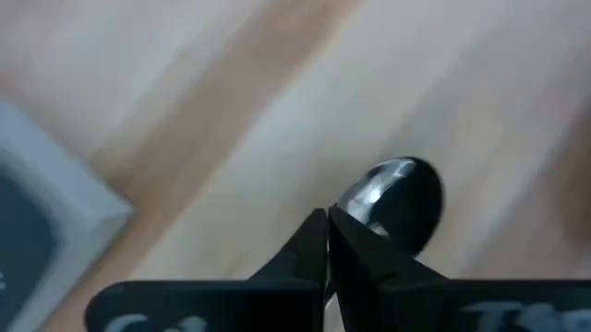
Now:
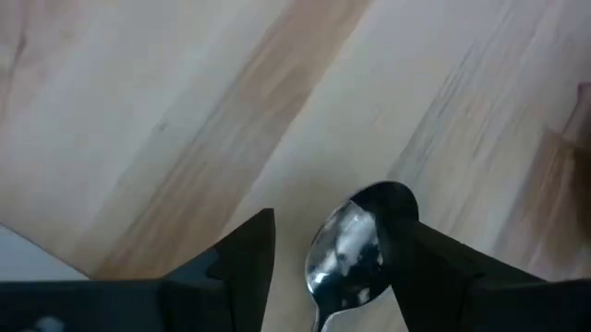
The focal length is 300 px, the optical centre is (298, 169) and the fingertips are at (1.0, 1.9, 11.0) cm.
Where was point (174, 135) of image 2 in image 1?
[195, 57]
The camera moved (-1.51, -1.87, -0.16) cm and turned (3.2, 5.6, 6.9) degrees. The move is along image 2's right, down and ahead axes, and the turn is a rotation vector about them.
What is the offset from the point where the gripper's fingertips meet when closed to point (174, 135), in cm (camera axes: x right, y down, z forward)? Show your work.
Match in image 1: (195, 57)
Lens distortion: small
With the camera's turn undone = (195, 57) rotated by (-3.2, -5.6, -6.9) degrees = (151, 87)
Shift in y = 87 − 135 = -48 px
Pixels from centre = 87 − 169 = -82 px
Depth = (focal length × move down − pixels from centre × move ahead) / shift = (300 × (-1.87) − (-82) × (-0.16)) / (-48) = (-561 − 13.12) / (-48) = -574.12 / (-48) = 12.0 cm
Right of the camera = (x − centre x) × depth / focal length = (174 − 298) × 12.0 / 300 = -5.0 cm
Down from the camera = (y − centre y) × depth / focal length = (135 − 169) × 12.0 / 300 = -1.4 cm
Offset = (right, down, depth) − fingertips = (-5.0, -1.4, 12.0) − (1.0, 1.9, 11.0) = (-6.0, -3.3, 1.0) cm
If I closed now, would that point be between the fingertips? no
